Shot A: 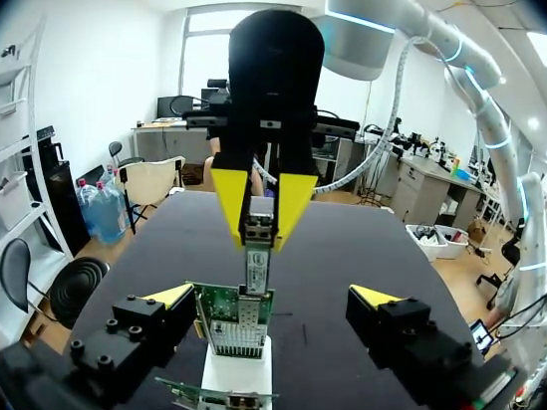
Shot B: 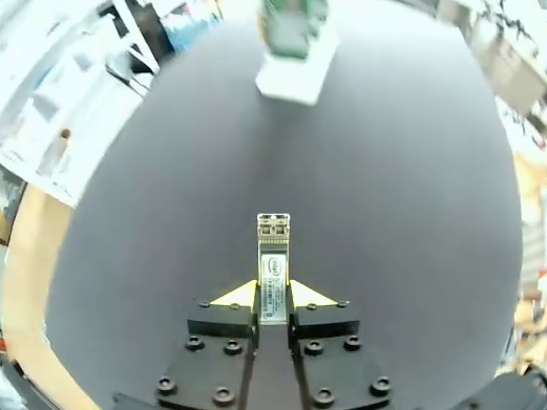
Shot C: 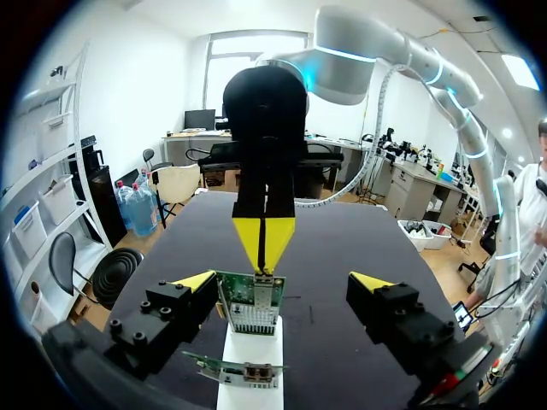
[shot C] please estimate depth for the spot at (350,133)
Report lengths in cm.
approximately 258.3 cm
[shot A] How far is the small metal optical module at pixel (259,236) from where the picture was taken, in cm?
approximately 10.5 cm
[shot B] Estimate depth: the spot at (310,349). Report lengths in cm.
approximately 6.2 cm
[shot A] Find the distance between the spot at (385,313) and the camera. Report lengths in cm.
approximately 6.6 cm
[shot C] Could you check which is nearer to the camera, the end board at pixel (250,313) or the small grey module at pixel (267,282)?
the small grey module
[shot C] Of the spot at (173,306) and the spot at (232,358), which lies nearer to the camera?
the spot at (173,306)
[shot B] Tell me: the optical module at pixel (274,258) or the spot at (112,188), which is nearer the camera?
the optical module at pixel (274,258)
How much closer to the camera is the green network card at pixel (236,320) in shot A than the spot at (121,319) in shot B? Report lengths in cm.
3.3 cm
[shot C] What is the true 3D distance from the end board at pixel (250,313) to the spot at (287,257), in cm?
approximately 20.3 cm
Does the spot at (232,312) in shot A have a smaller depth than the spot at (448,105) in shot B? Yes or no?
yes
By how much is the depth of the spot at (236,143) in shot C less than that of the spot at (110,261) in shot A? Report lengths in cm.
101.5 cm
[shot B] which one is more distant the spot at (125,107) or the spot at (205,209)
the spot at (125,107)
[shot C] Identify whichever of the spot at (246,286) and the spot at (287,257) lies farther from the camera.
the spot at (287,257)
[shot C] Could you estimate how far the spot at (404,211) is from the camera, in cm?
approximately 160.9 cm
